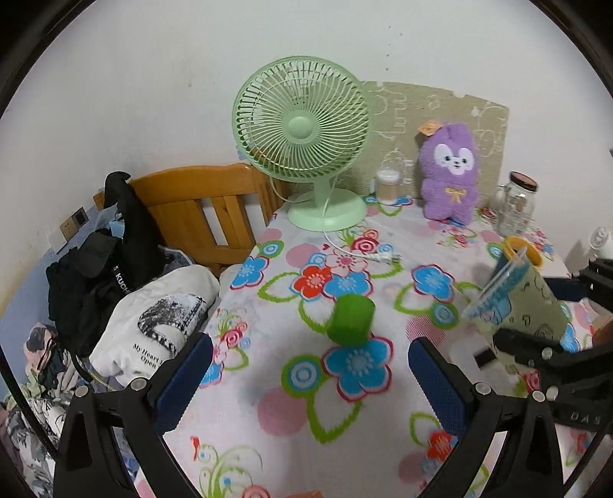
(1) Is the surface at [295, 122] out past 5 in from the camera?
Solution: yes
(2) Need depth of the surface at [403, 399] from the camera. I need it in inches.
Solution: The depth is 8.5 in.
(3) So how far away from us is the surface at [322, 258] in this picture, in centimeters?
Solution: It's about 40.4 cm away.
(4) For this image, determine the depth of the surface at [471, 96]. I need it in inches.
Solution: About 12.6 in from the camera.
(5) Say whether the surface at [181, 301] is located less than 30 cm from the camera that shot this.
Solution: no
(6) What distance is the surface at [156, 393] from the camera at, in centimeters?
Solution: The surface at [156, 393] sits about 6.0 cm away.
